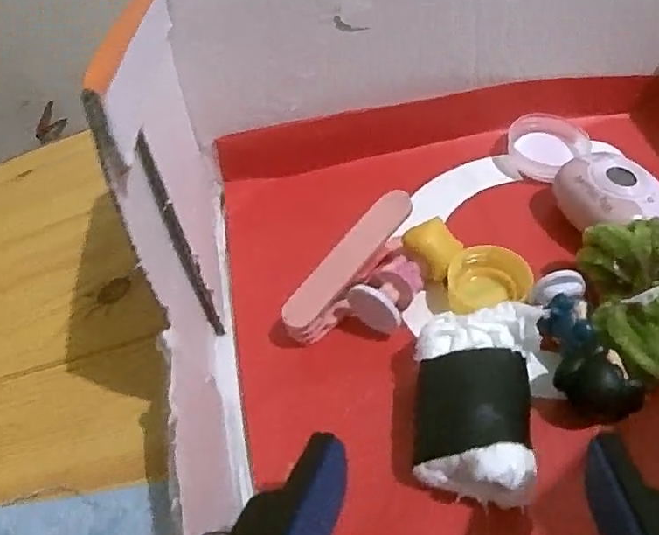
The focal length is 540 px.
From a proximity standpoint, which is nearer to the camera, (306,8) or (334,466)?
(334,466)

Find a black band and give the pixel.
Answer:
(473,401)

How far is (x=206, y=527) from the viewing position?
116 millimetres

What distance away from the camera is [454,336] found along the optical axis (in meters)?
0.16

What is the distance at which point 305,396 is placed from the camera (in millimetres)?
175

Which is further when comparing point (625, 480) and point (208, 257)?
point (208, 257)

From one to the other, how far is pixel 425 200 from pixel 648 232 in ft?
0.32

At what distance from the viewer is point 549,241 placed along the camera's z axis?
0.21m

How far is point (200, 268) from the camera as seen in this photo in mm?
183

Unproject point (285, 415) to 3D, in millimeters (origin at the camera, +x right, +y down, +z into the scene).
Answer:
(-16, 48, 171)

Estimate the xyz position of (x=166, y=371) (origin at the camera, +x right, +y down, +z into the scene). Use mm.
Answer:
(-43, 26, 134)

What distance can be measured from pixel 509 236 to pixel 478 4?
0.11 metres

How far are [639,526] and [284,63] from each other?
21.2 centimetres

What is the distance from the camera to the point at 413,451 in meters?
0.14

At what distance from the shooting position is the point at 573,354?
14.6 cm

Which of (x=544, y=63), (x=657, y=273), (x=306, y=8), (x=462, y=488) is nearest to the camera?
(x=462, y=488)

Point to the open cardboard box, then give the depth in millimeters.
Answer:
(289, 52), 217 millimeters

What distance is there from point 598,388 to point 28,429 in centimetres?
21.4

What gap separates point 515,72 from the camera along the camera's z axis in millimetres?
239
